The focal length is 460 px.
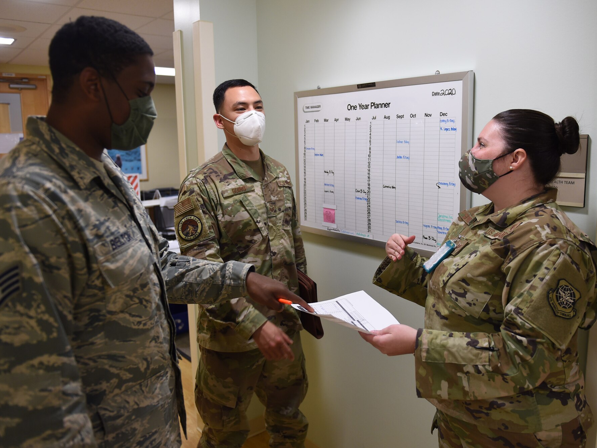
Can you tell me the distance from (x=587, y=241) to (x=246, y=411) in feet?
6.74

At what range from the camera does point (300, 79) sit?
2376 mm

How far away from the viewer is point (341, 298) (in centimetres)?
171

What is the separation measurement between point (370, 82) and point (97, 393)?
1.59m

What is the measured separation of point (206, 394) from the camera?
6.51 ft

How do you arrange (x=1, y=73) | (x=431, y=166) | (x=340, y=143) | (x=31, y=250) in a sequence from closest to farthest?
1. (x=31, y=250)
2. (x=431, y=166)
3. (x=340, y=143)
4. (x=1, y=73)

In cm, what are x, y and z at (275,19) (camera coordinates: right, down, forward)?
(-12, -109, 247)

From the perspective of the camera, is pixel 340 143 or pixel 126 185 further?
pixel 340 143

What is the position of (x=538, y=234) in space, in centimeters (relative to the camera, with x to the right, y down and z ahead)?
(63, 3, 122)

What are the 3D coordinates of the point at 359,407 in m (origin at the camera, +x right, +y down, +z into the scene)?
(0.30, 0.92, 2.32)

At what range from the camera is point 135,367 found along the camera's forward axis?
1016mm

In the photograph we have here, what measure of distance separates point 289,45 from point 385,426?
196 centimetres

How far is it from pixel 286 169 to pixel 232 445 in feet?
4.18

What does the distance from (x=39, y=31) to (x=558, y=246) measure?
17.3ft

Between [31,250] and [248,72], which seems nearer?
[31,250]

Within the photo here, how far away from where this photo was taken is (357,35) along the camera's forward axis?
2.06m

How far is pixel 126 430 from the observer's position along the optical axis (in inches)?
39.5

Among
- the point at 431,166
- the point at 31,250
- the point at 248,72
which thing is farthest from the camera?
the point at 248,72

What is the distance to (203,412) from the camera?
200cm

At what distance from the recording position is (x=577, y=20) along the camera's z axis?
4.51 ft

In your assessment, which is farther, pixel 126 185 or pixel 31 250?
pixel 126 185

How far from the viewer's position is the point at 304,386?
2126 mm

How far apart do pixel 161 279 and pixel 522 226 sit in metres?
0.96
